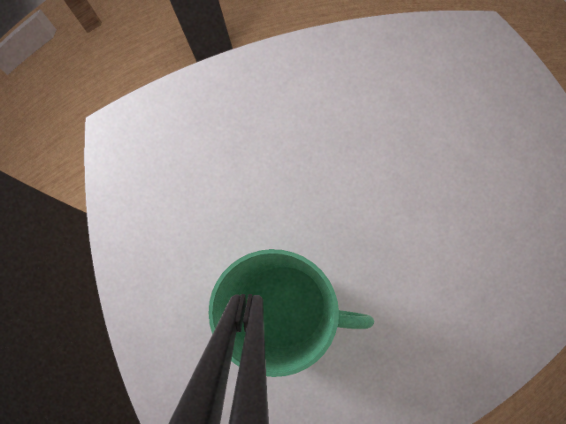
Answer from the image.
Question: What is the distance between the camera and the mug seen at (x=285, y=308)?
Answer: Approx. 11.2 inches

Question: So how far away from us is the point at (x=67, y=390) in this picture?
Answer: Approx. 14.5 inches

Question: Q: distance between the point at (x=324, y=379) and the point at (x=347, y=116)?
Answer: Approx. 12.6 inches

